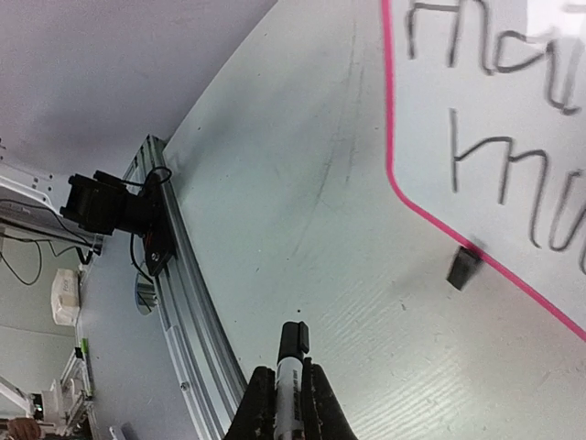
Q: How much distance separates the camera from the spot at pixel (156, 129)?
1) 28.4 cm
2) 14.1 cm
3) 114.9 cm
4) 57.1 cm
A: 4
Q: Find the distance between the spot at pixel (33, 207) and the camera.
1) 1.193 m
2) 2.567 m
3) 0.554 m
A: 3
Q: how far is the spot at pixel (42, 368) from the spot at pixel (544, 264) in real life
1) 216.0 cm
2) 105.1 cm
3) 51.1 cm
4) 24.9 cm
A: 1
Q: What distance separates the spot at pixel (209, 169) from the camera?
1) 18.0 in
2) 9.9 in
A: 1
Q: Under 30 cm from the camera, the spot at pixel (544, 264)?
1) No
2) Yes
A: 2
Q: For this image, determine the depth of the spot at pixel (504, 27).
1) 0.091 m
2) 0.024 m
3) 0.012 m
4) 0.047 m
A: 1
